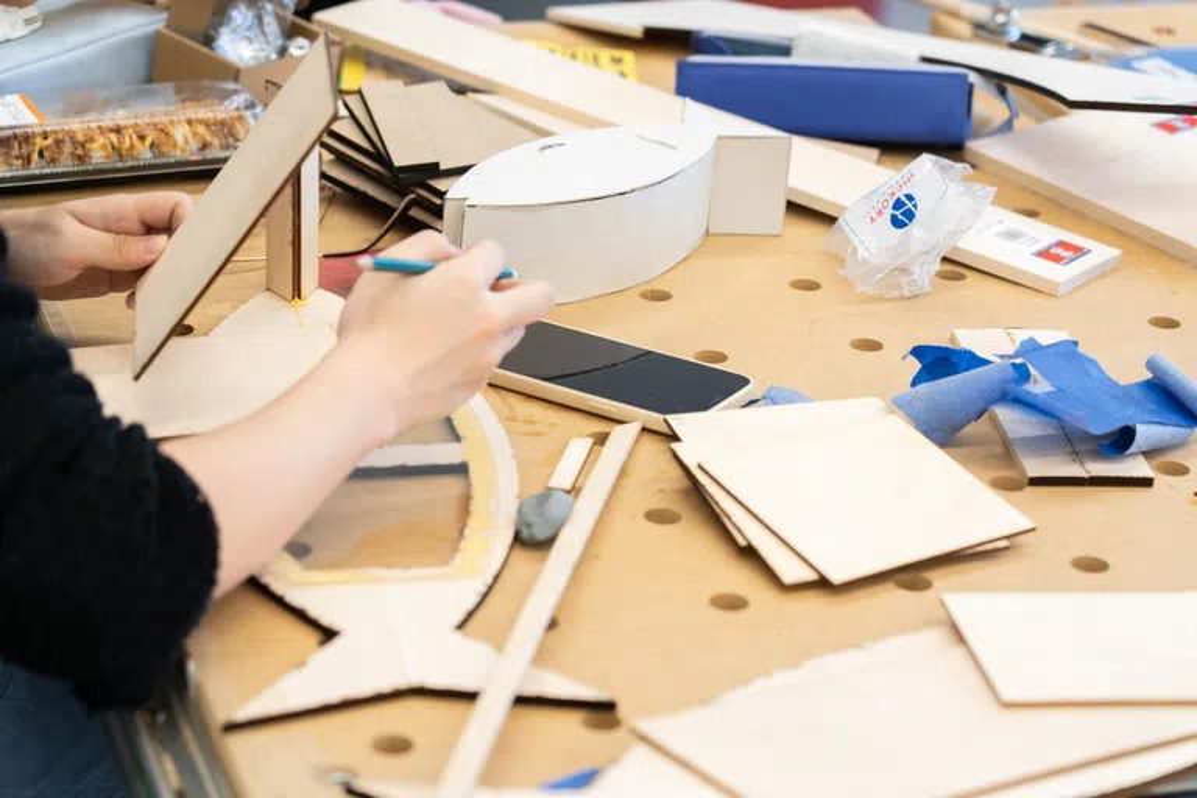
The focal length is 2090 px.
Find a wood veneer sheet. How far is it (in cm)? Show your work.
Position in the image: (233, 201)
Endpoints: (133, 367), (326, 36)
Span in the image = √((326 - 133)² + (367 - 36)²) = 383 px
Actual span ≈ 23.2 cm
Distance = focal length × actual span / span in the image = 2090 × 23.2 / 383 = 126.6 cm
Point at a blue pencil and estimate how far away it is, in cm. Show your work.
Position in the image: (413, 267)
Endpoints: (357, 261), (518, 276)
Span in the image = √((518 - 357)² + (276 - 261)²) = 162 px
Actual span ≈ 9.6 cm
Distance = focal length × actual span / span in the image = 2090 × 9.6 / 162 = 123.9 cm
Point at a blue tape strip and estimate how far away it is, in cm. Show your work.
Position in the image: (959, 396)
Endpoints: (909, 418), (1027, 368)
Span in the image = √((1027 - 909)² + (418 - 368)²) = 128 px
Actual span ≈ 8.6 cm
Distance = focal length × actual span / span in the image = 2090 × 8.6 / 128 = 140.4 cm
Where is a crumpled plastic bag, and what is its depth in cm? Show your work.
Position in the image: (907, 226)
Endpoints: (845, 276), (971, 170)
Span in the image = √((971 - 845)² + (276 - 170)²) = 165 px
Actual span ≈ 13.0 cm
Distance = focal length × actual span / span in the image = 2090 × 13.0 / 165 = 164.7 cm
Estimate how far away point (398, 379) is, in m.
1.227
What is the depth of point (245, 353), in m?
1.391
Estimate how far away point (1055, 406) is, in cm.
139.2
